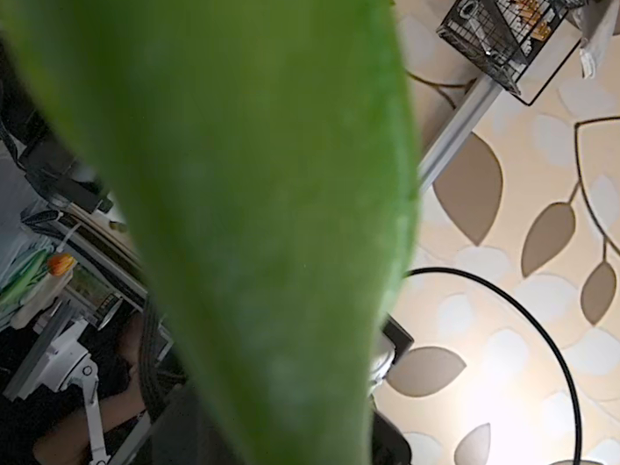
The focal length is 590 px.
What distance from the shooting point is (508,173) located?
0.797m

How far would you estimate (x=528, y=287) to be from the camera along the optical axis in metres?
0.830

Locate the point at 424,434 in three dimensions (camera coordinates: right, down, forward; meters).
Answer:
(0.171, 0.275, 0.896)

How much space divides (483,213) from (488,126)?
0.115 meters

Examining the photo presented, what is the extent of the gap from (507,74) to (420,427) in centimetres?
49.5

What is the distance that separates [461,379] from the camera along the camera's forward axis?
870 millimetres

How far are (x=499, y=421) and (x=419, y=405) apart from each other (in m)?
0.114

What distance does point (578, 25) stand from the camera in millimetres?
675

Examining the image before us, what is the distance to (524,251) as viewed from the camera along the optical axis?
821 mm

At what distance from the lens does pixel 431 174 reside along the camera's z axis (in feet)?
2.564

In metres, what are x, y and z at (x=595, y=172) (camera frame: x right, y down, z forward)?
(0.385, -0.078, 0.777)

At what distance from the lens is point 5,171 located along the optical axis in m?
0.667

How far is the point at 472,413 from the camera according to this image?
2.864 feet

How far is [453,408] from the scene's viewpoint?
88.0 cm

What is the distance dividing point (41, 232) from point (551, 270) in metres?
0.709

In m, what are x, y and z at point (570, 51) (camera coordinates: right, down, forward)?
(0.327, -0.214, 0.709)

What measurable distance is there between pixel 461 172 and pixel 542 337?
241mm
